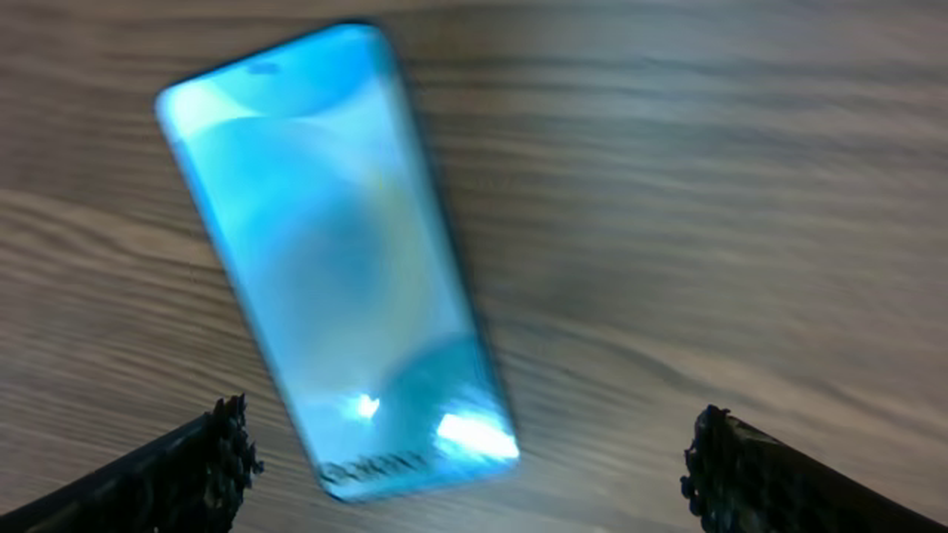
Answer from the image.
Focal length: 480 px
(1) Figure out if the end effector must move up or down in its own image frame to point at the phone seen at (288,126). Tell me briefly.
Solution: Up, as the camera sees it.
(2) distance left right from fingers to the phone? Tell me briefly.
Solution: 0.057 m to the left, approximately.
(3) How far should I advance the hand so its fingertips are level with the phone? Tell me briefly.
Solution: 0.082 m along the approach axis.
